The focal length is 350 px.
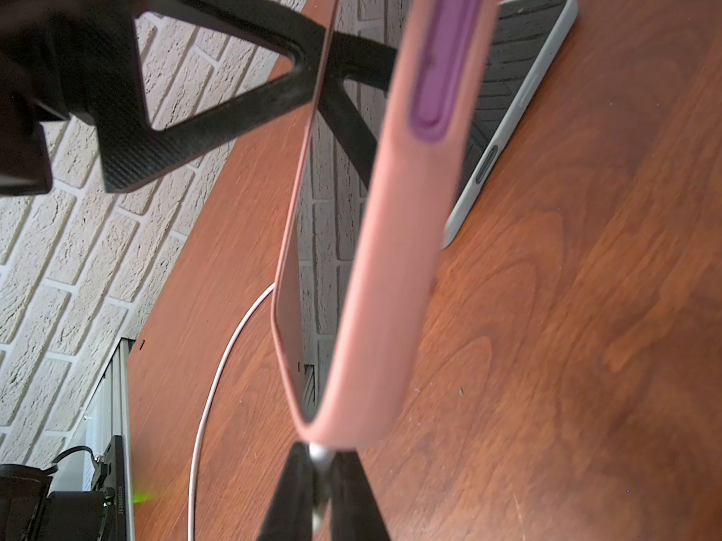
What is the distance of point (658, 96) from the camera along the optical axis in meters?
0.16

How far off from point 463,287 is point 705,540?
109mm

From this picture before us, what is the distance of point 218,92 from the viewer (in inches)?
21.99

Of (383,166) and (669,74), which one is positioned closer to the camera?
(383,166)

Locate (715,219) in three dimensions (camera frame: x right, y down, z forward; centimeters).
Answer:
(12.1, -1.6, 13.1)

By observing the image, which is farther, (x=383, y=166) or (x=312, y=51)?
(x=312, y=51)

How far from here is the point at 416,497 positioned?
163mm

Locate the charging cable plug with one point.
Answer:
(319, 451)

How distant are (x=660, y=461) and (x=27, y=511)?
1.595 ft

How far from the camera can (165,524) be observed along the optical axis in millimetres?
298

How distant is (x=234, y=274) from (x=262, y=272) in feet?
0.20

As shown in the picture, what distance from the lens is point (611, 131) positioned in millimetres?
164

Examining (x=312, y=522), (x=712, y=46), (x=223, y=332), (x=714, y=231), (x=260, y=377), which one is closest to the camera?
(x=312, y=522)

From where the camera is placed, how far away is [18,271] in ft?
1.56

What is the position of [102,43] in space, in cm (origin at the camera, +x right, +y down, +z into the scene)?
(-7.4, -6.1, 9.1)

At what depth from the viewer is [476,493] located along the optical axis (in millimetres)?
148

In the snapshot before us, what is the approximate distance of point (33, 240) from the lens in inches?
18.62

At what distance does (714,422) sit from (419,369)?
0.10m
